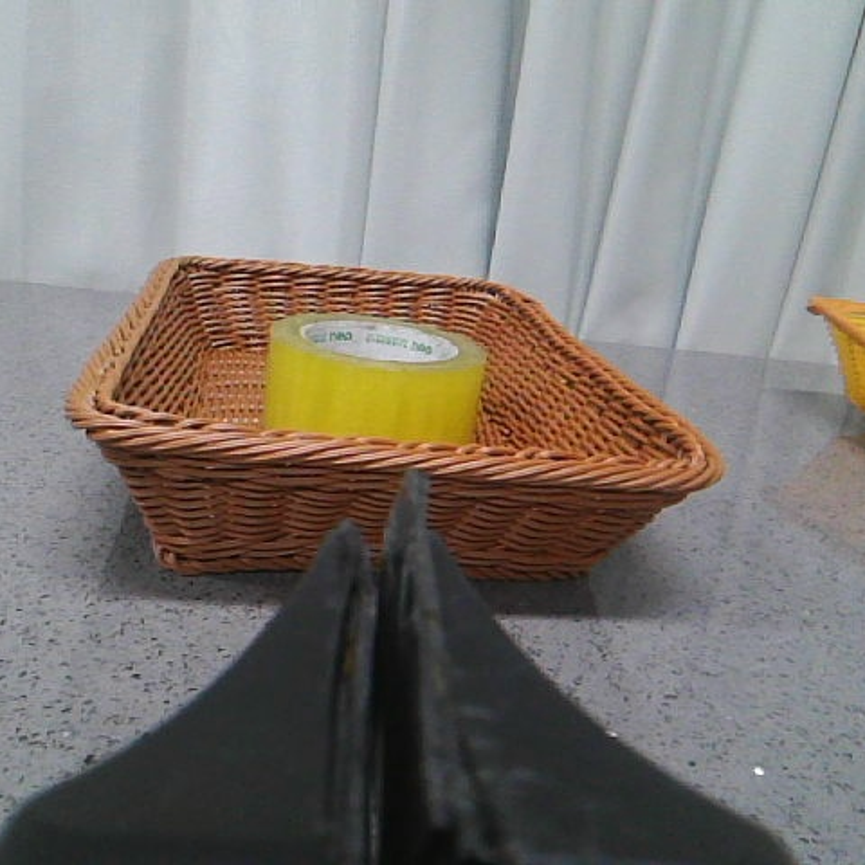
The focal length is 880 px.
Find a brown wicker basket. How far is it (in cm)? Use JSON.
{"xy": [570, 473], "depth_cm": 30.2}
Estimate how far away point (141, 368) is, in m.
0.393
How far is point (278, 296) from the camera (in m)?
0.601
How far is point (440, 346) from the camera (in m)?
0.467
